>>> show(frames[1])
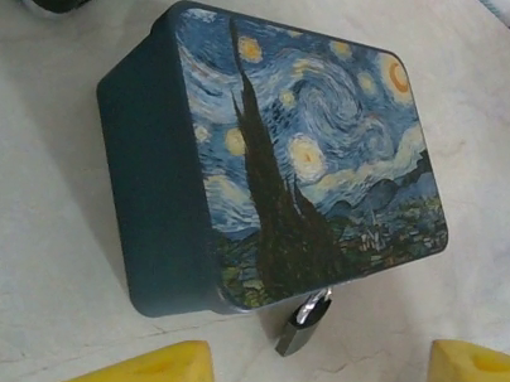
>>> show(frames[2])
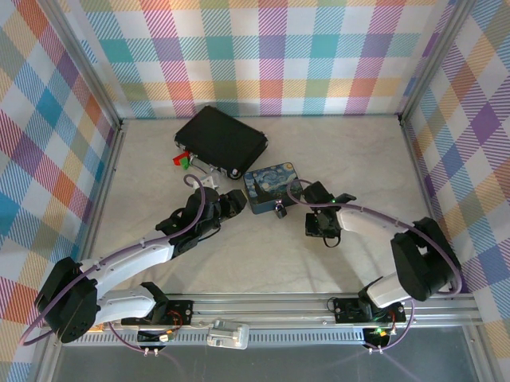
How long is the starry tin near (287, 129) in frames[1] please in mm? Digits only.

181

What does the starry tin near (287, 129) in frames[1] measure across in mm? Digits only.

126

